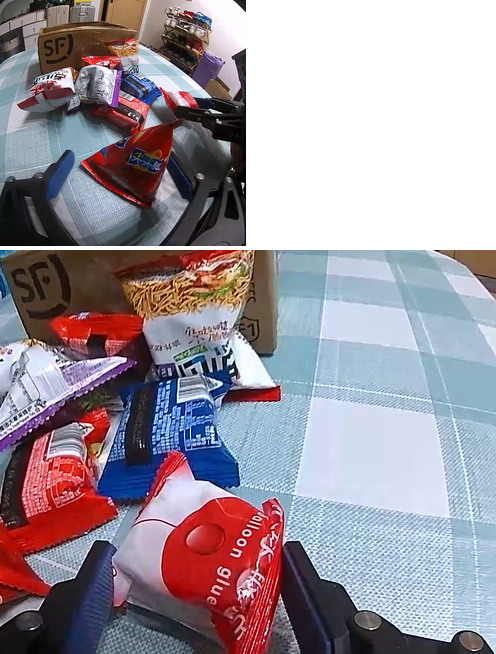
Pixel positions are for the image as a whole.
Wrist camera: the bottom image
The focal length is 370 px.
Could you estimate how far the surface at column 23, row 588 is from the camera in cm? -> 13.3 centimeters.
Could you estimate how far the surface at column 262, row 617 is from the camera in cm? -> 10.4 centimeters.
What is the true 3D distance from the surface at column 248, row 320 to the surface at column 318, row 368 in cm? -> 6.4 centimeters.
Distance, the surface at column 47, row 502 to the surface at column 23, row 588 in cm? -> 4.5 centimeters.
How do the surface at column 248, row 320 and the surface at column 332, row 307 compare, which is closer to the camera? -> The surface at column 248, row 320.
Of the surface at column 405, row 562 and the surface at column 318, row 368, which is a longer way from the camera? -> The surface at column 318, row 368.
